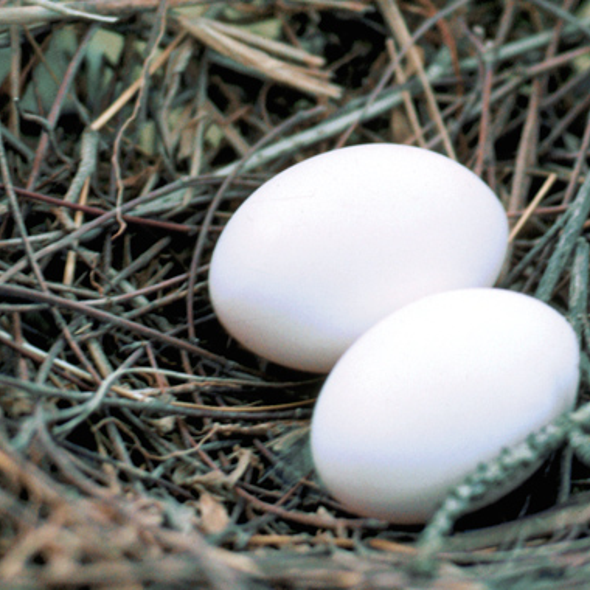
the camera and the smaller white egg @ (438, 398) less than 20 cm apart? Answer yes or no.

yes

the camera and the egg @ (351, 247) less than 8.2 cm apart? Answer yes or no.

no

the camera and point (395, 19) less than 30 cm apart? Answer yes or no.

yes

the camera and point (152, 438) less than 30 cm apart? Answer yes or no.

yes

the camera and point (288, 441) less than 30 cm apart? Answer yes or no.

yes

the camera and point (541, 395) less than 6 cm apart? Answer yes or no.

no

